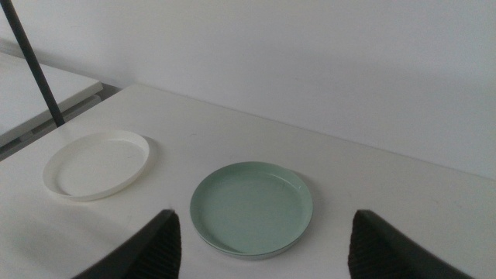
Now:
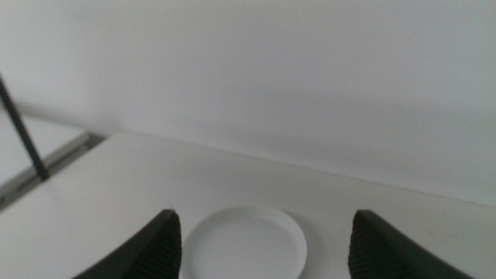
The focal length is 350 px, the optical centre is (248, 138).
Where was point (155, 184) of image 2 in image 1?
[167, 137]
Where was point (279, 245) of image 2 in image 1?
[285, 201]
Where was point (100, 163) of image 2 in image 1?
[113, 113]
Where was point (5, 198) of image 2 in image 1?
[20, 139]
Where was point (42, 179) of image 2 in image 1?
[56, 124]
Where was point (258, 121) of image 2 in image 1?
[273, 81]
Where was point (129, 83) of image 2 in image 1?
[145, 35]
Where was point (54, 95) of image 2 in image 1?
[69, 44]
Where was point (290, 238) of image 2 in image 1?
[296, 196]
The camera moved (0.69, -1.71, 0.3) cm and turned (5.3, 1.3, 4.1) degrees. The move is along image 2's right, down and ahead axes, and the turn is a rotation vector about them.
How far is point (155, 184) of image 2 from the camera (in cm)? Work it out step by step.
In image 1: (167, 137)
Lens distortion: small
With the camera's turn undone = (167, 137) rotated by (-5.3, -1.3, -4.1) degrees = (159, 176)
Shift in y = 176 − 184 = -8 px, too small to triangulate
Depth ≈ 67.8 cm
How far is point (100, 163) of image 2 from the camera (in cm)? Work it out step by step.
In image 1: (113, 113)
Lens distortion: small
With the camera's turn undone = (113, 113) rotated by (-5.3, -1.3, -4.1) degrees = (104, 155)
Shift in y = 155 − 163 = -8 px, too small to triangulate
Depth ≈ 76.7 cm
